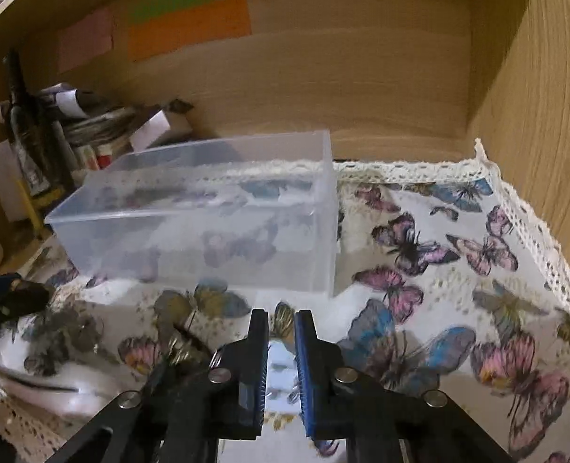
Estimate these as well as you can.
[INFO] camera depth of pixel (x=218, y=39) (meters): 0.352
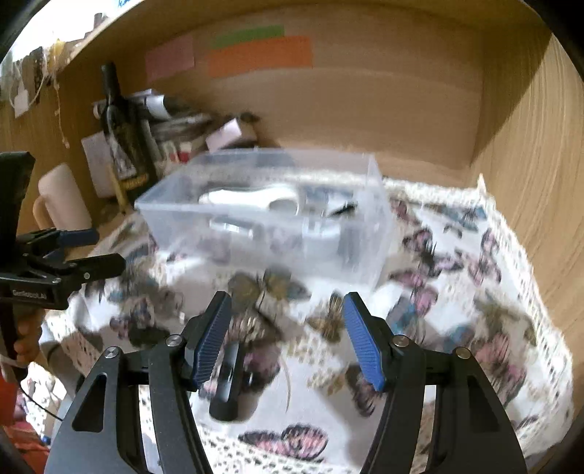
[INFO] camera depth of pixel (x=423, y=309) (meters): 0.174
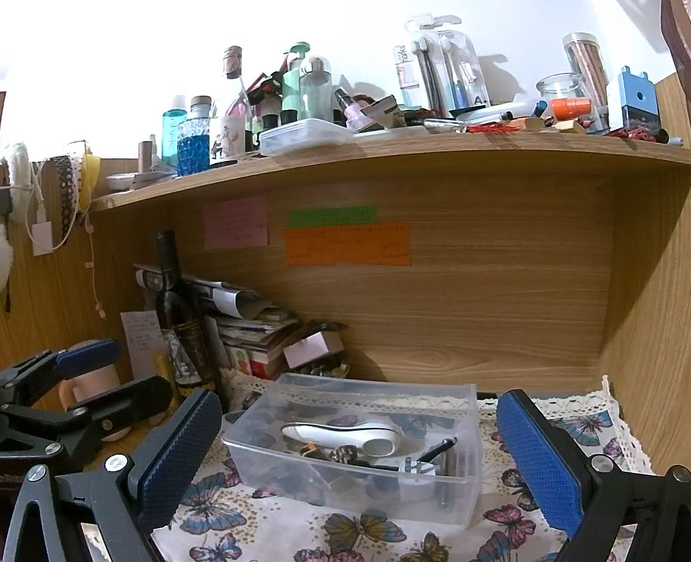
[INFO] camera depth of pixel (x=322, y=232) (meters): 0.526
